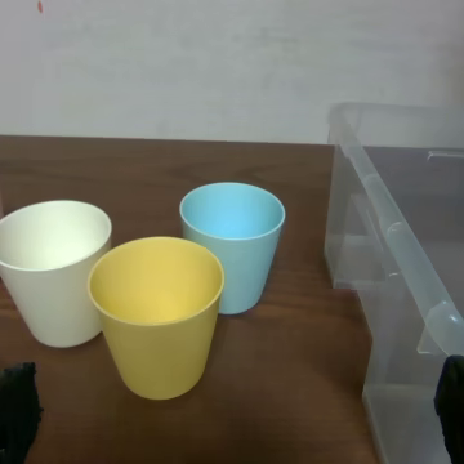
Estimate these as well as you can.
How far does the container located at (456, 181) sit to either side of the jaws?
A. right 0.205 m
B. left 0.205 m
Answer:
A.
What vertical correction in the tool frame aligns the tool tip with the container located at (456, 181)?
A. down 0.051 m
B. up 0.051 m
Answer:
A.
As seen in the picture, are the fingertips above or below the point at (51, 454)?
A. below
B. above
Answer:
B.
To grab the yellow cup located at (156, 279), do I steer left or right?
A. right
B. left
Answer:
B.
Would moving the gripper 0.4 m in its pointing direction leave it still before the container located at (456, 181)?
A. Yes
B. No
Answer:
B.
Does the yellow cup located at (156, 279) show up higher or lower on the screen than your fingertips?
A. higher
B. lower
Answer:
A.
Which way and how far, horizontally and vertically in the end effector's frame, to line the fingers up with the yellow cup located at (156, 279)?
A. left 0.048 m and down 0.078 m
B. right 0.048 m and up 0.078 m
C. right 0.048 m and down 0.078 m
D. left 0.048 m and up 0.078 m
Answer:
A.
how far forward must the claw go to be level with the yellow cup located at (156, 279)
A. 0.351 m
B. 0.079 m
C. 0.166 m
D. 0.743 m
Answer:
C.
